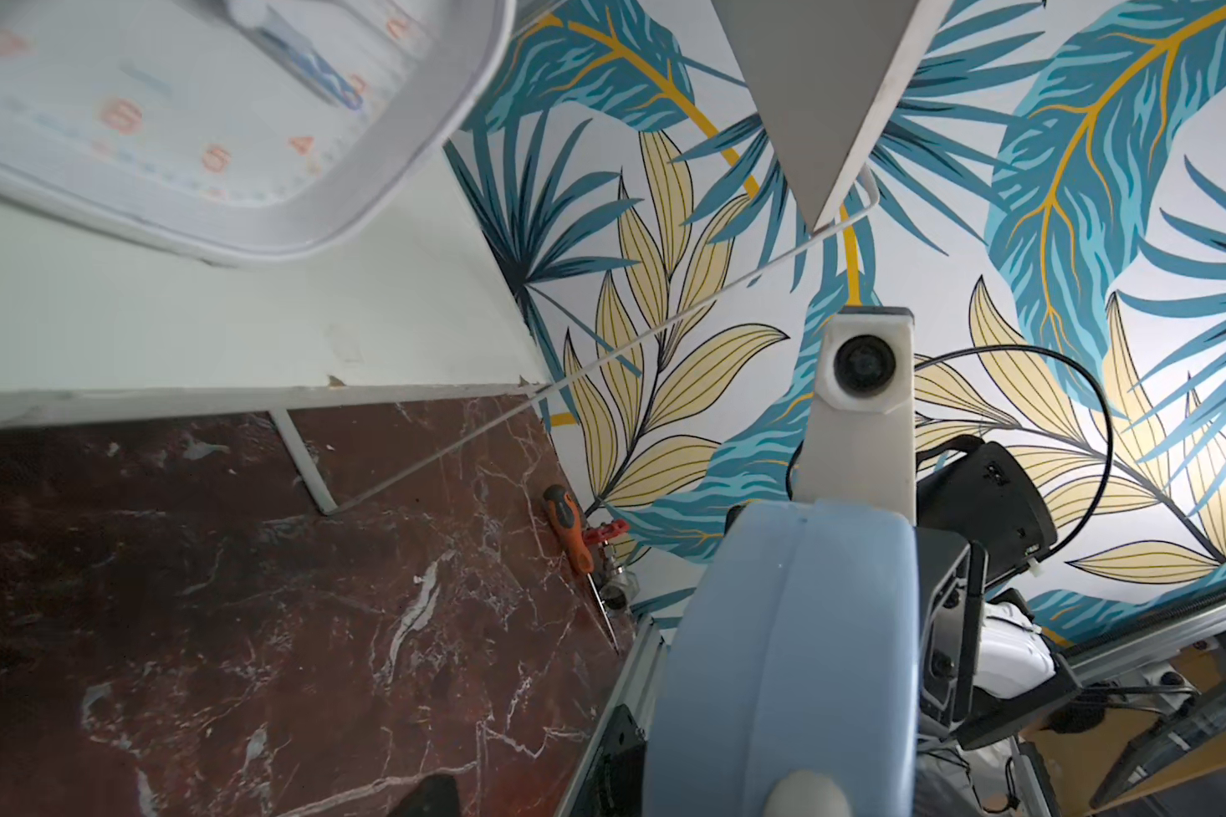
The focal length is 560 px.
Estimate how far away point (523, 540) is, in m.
0.562
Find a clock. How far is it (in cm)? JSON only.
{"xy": [215, 116], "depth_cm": 10.7}
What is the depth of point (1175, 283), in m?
0.661
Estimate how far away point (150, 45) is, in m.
0.092
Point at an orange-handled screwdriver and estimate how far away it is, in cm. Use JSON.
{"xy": [566, 521], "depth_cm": 62.8}
